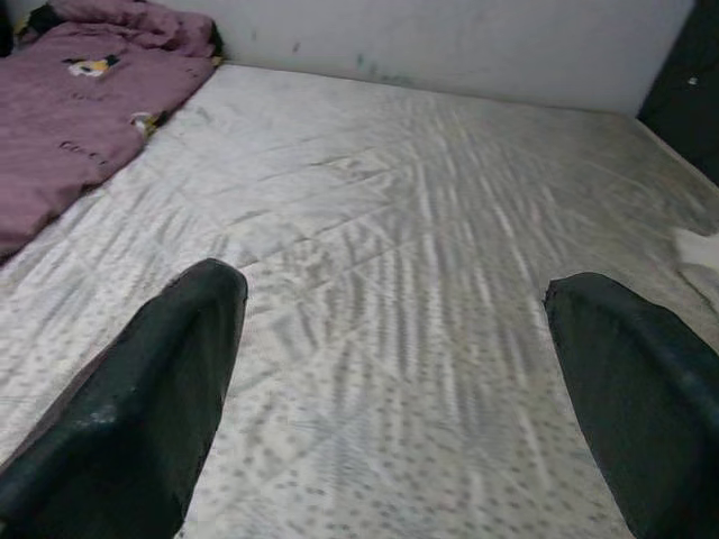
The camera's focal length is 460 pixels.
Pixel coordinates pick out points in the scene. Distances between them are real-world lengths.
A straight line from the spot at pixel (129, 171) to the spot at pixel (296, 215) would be 12.7 in long.
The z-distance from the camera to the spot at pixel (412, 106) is 49.2 in.
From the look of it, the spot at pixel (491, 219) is 33.4 in from the camera.
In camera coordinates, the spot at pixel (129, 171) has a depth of 32.6 in.
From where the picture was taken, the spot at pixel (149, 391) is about 2.4 in away.
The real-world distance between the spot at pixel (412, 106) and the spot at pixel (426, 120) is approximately 3.9 in.
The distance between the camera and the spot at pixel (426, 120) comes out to 46.3 in.
